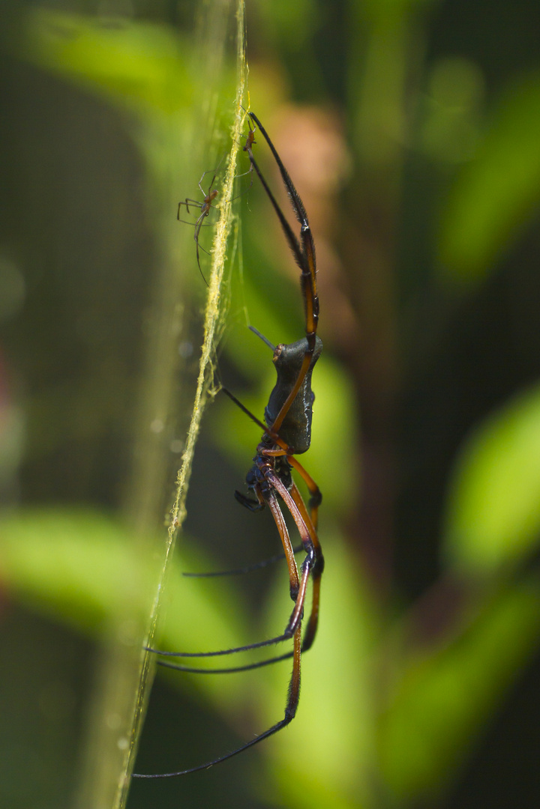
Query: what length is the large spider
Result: That's around 130 millimeters.
